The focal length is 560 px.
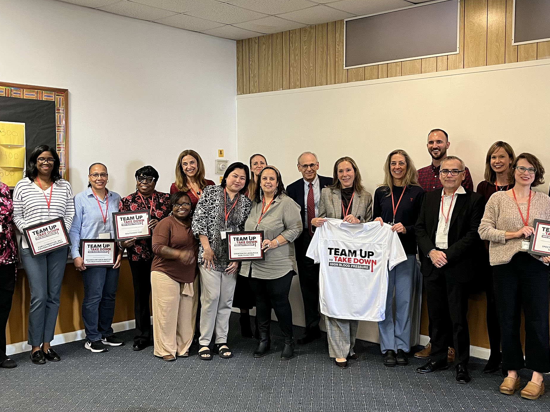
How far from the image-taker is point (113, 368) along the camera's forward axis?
436 cm

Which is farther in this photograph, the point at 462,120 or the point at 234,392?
the point at 462,120

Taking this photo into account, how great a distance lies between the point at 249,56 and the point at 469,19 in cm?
258

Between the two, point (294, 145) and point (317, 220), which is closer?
point (317, 220)

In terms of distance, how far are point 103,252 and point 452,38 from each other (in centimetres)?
353

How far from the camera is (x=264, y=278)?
14.6ft

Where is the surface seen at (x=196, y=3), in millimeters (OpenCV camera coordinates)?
(-711, -1842, 5088)

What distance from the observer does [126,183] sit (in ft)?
18.3

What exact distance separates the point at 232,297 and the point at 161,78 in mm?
2518

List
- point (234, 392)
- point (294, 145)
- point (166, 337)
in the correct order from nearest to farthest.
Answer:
point (234, 392), point (166, 337), point (294, 145)

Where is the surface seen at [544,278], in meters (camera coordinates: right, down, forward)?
(1.78, 0.48, 3.68)

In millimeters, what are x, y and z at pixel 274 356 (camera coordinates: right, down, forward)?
(-1, 1244, 4625)

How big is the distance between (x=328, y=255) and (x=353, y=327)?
63 cm

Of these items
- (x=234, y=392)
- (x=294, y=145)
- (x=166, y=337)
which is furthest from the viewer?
(x=294, y=145)

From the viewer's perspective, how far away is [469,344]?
14.7 feet

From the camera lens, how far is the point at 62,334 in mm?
5057

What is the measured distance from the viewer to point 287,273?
449 cm

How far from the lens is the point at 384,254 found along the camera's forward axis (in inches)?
169

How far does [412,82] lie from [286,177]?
172cm

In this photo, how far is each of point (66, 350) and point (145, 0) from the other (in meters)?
3.15

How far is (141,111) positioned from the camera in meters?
5.69

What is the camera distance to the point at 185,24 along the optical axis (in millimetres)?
5848

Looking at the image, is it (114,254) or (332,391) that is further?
(114,254)
